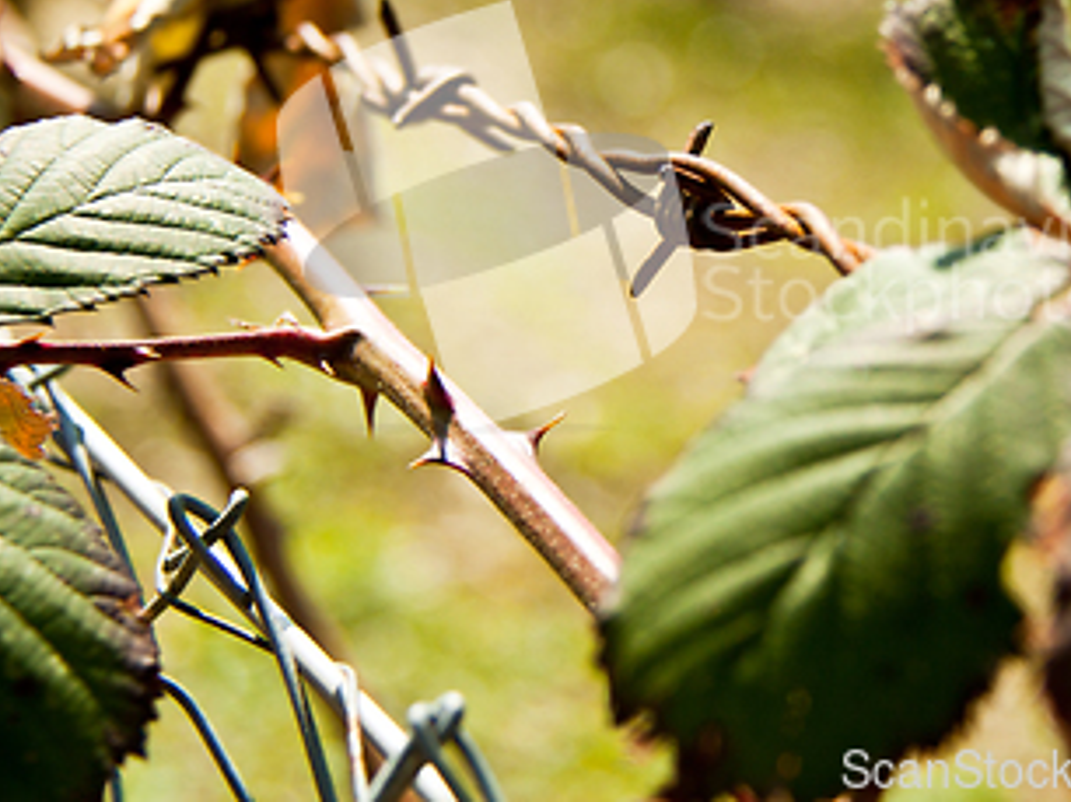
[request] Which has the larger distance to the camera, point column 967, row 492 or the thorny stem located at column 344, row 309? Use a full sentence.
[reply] Of point column 967, row 492 and the thorny stem located at column 344, row 309, the one sitting further away is the thorny stem located at column 344, row 309.
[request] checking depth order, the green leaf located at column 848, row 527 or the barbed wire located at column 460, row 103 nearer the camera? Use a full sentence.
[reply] Of the green leaf located at column 848, row 527 and the barbed wire located at column 460, row 103, the lower depth value goes to the green leaf.
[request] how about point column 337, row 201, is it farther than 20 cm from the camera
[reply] yes
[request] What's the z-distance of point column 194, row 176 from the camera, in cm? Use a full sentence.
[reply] The z-distance from the camera to point column 194, row 176 is 28.6 cm.
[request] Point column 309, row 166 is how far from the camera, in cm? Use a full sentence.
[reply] The camera sees point column 309, row 166 at a depth of 38.9 cm.
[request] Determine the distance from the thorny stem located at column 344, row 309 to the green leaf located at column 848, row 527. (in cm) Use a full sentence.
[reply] Measured in 3D, the distance from the thorny stem located at column 344, row 309 to the green leaf located at column 848, row 527 is 12.7 cm.
